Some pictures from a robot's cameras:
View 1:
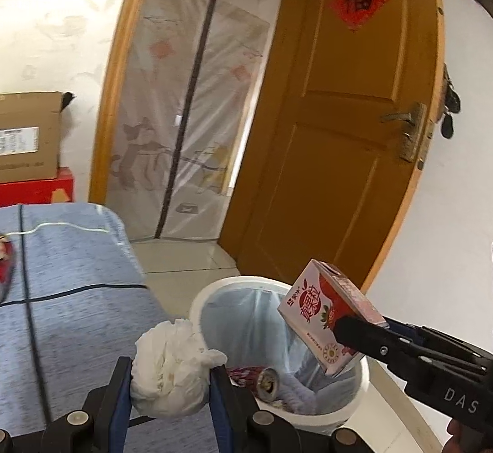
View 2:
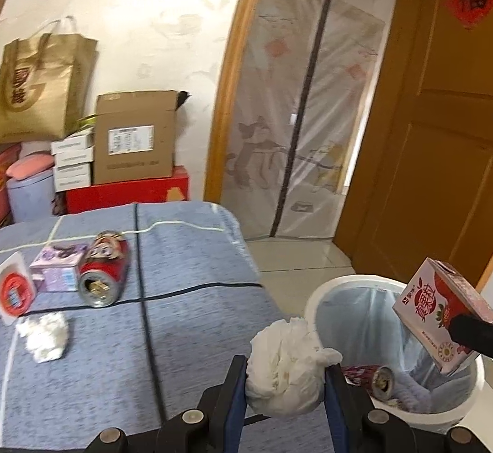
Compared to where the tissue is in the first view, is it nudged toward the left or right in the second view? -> Right.
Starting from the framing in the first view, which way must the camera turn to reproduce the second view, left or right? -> Left.
